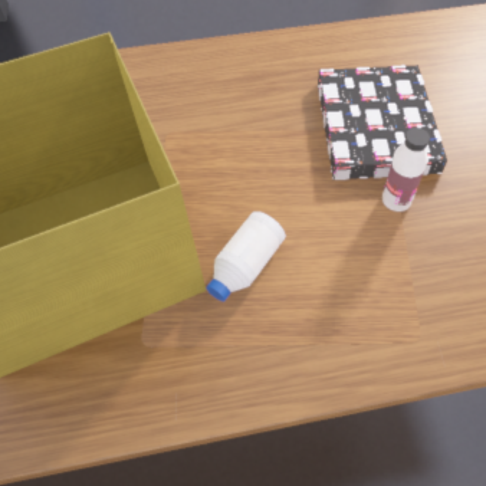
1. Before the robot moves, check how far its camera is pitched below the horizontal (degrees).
61 deg
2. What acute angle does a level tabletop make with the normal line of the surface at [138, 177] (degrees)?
90 deg
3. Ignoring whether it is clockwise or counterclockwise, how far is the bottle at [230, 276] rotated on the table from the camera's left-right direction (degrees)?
55 deg
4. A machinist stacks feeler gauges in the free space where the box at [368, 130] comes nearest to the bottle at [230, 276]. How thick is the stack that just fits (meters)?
0.14 m
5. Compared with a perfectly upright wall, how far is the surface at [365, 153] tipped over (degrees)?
90 deg
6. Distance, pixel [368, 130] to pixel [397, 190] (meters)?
0.13 m
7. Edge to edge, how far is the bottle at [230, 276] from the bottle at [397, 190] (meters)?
0.17 m
